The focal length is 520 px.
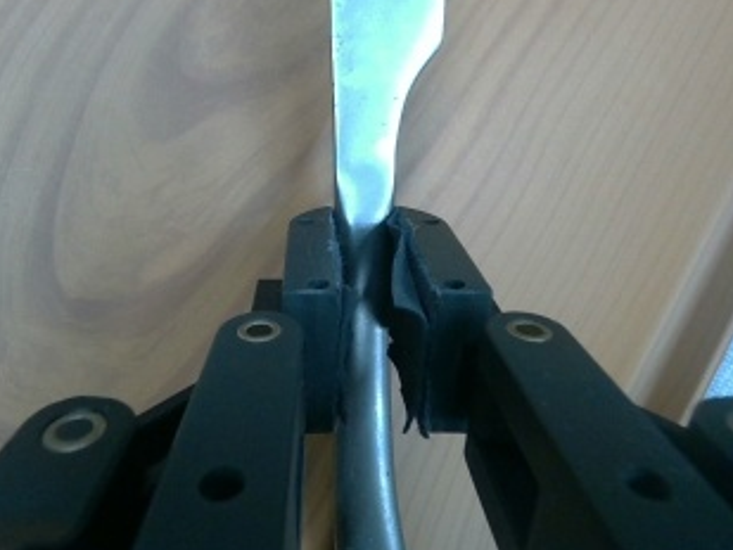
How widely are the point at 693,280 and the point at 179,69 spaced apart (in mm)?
147

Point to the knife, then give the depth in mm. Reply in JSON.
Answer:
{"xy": [371, 141], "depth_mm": 98}

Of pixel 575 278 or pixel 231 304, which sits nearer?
pixel 231 304

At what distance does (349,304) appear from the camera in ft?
0.32

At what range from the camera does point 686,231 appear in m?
0.15

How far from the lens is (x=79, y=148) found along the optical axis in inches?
4.14

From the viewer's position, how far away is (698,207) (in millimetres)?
152

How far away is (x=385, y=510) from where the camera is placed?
10.4 centimetres

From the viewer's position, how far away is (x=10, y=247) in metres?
0.10

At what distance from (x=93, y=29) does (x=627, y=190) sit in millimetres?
138

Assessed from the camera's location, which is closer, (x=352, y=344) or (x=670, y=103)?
(x=352, y=344)

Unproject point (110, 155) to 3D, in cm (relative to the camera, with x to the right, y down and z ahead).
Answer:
(-5.5, -2.6, 10.7)

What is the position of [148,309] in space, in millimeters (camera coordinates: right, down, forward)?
(-48, 8, 110)

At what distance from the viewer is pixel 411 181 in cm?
12.7

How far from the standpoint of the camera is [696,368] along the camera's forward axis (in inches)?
5.72

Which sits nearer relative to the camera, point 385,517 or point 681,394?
point 385,517

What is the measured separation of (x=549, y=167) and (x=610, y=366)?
5.6cm

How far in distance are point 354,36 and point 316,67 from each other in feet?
0.11
